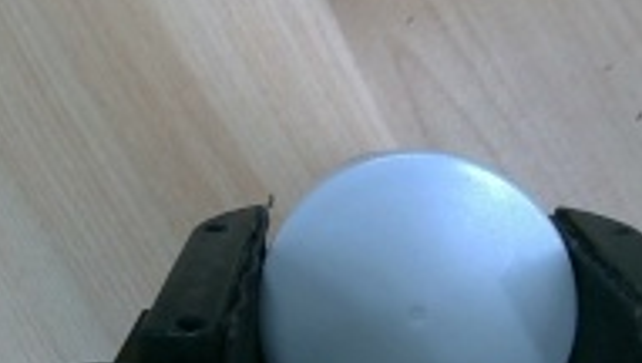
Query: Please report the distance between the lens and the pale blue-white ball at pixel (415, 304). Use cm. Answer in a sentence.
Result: The estimated depth of the pale blue-white ball at pixel (415, 304) from the camera is 8.6 cm.
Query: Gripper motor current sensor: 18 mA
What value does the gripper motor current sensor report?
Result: The gripper motor current sensor reports 18 mA.
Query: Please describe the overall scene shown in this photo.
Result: A smooth, rounded, pale blue object is positioned between two dark gripper fingers in the lower part of the view. Behind it lies a light surface with a wood-grain pattern, marked by a few small dark specks.
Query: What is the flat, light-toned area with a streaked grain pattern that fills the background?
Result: It is a surface with a wood-grain appearance.
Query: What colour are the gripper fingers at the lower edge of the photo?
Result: Black.
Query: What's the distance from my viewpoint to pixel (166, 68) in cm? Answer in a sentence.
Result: The estimated depth of pixel (166, 68) from the camera is 18.4 cm.
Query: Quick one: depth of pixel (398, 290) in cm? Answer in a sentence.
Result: Judging by eye, pixel (398, 290) is 8.6 cm from the camera.
